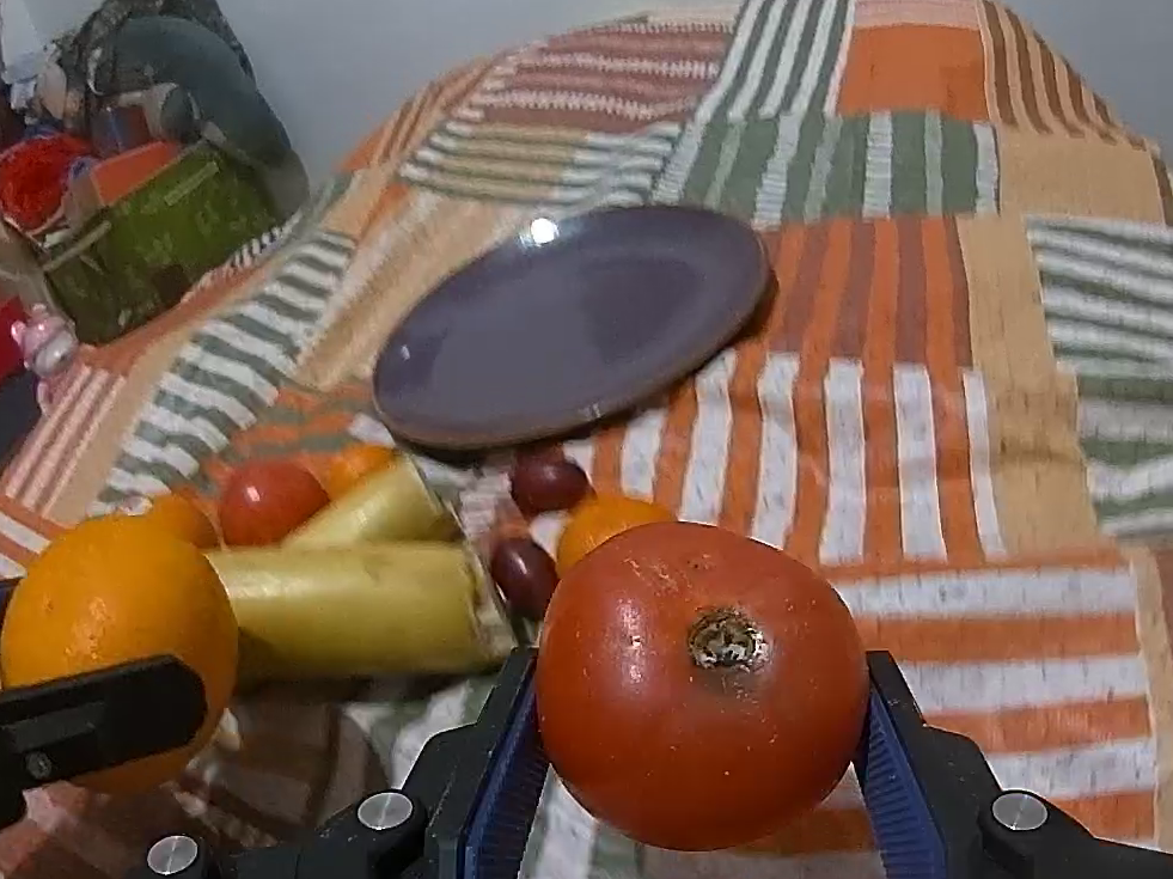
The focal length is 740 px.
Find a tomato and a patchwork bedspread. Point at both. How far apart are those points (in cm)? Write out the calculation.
Tomato: pixel (700, 667), depth ≈ 9.3 cm
Patchwork bedspread: pixel (1018, 403), depth ≈ 22.8 cm
Gap across the image ≈ 11.8 cm
Depth gap = 22.8 - 9.3 = 13.5 cm
Total distance = sqrt(gap across the image^2 + depth gap^2) = sqrt(11.8^2 + 13.5^2) = 17.9 cm
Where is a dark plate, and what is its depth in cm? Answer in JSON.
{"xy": [593, 311], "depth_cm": 34.2}
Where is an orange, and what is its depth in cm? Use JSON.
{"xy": [115, 592], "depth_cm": 10.9}
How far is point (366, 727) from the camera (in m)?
0.192
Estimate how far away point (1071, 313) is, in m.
0.282
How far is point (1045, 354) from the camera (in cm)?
26.4
